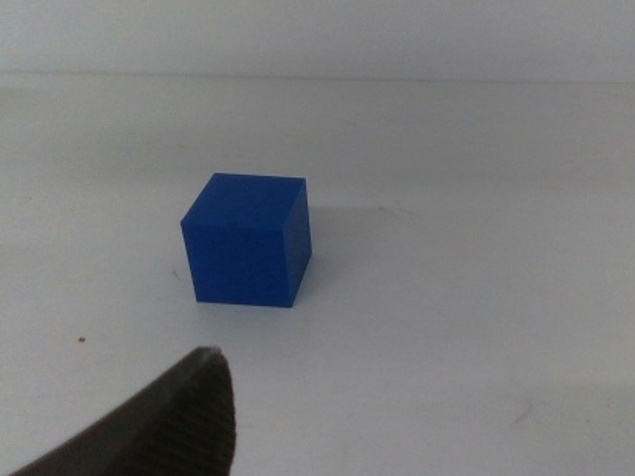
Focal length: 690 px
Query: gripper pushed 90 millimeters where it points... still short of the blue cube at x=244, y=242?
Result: yes
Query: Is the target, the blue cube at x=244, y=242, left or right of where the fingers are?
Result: left
